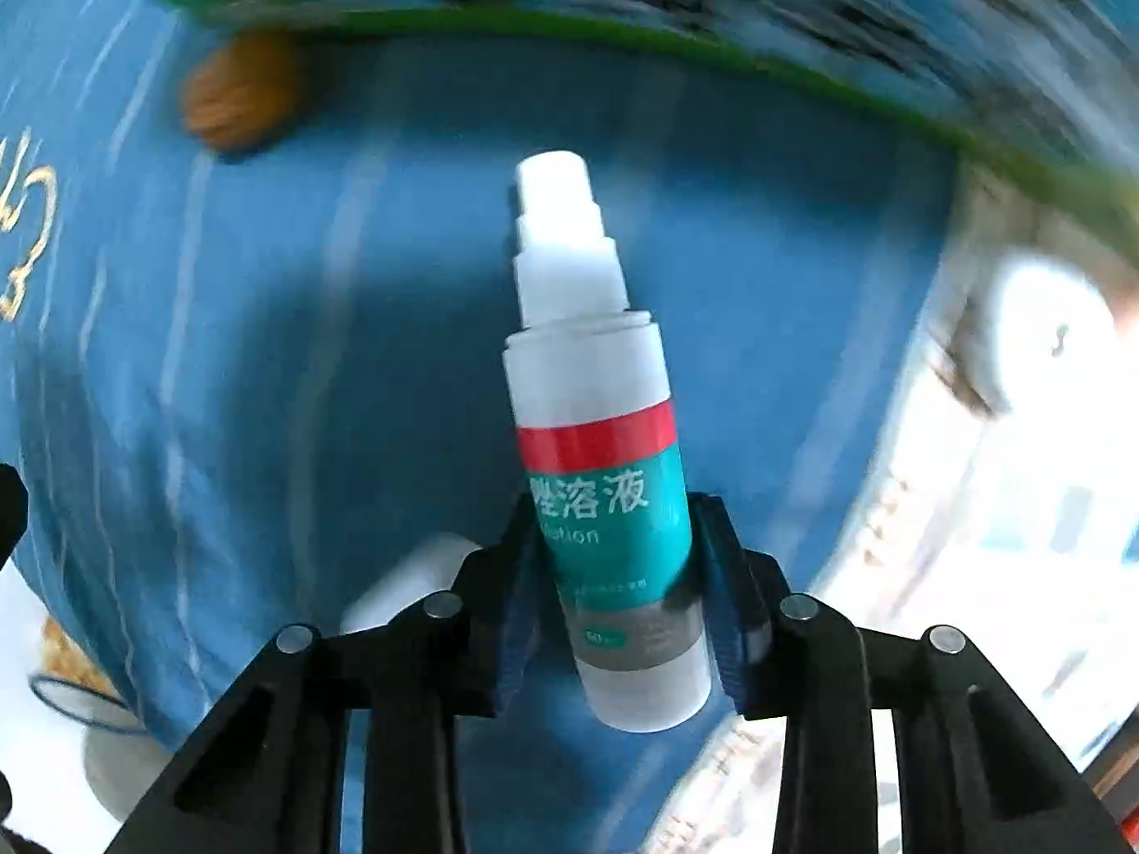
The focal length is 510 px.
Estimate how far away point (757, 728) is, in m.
0.124
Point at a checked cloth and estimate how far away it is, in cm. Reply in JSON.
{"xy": [1033, 521], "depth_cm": 11.1}
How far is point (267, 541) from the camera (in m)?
0.118
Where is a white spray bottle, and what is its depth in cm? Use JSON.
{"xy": [595, 431], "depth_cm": 8.7}
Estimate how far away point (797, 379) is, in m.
0.107
